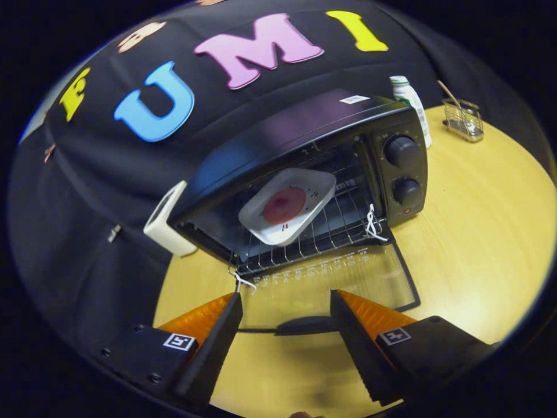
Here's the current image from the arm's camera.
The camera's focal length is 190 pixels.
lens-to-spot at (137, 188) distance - 62.7 centimeters
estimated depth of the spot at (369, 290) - 21.0 centimeters
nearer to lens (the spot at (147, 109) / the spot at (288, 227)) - The spot at (288, 227)
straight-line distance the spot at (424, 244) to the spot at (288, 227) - 19.9 centimeters
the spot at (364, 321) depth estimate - 8.3 centimeters
